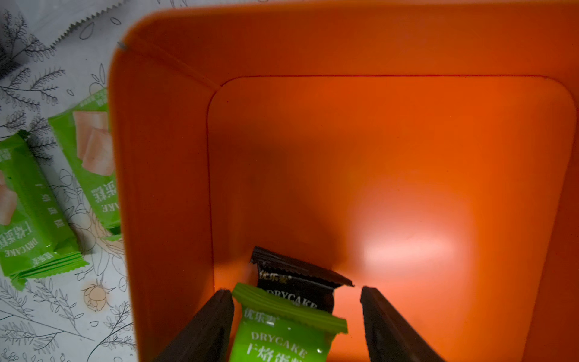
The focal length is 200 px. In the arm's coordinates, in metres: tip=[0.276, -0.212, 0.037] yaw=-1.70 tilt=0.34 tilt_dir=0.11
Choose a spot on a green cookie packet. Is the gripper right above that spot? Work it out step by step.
Green cookie packet: pixel (282, 338)
Going straight down, the gripper lands at: (291, 296)
Gap right in the image ≈ -0.004 m
Gap up in the image ≈ -0.011 m
Image right, in the arm's axes = (cos(yaw), sin(yaw)) = (cos(-1.70), sin(-1.70)) = (-0.129, -0.992)
Image up, in the arm's axes = (-sin(yaw), cos(yaw)) = (0.992, -0.129)
Move = gap right × image right + gap up × image up = -0.004 × (-0.129, -0.992) + (-0.011) × (0.992, -0.129) = (-0.010, 0.005) m
Target = tip + move = (0.276, -0.212) + (-0.010, 0.005) = (0.266, -0.207) m
Distance to move = √((-0.010)² + 0.005²) = 0.011 m
Lined up (within 0.02 m)? 0.011 < 0.02, so yes
